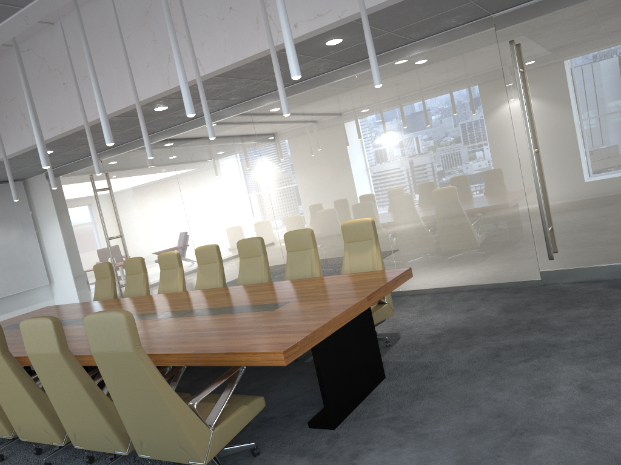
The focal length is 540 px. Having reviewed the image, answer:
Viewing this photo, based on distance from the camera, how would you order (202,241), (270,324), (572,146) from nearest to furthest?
(270,324) < (572,146) < (202,241)

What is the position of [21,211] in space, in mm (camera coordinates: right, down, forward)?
(-6659, -496, 12393)

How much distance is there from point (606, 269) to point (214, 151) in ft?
20.7

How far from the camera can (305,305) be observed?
4707mm

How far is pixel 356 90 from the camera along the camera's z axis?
786 cm

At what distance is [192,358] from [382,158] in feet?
15.7

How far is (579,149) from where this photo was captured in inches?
257

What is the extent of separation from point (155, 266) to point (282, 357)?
25.9 ft

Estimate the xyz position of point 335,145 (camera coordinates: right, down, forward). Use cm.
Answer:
(38, -134, 820)

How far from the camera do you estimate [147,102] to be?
729cm

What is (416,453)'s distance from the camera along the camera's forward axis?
361cm

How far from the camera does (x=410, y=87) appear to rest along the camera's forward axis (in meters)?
7.44

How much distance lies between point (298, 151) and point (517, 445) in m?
5.97

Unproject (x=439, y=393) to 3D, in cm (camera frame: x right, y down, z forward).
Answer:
(107, 134, 445)

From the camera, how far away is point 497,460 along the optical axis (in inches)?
131

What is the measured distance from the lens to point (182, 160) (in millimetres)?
9909

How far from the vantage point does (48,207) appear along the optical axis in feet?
40.7

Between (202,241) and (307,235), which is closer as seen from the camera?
(307,235)

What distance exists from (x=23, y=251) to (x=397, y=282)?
10333mm

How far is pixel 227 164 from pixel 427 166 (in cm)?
361

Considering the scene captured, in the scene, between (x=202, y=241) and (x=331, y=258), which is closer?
(x=331, y=258)

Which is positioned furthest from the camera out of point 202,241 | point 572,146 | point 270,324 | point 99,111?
point 202,241

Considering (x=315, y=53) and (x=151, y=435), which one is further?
(x=315, y=53)
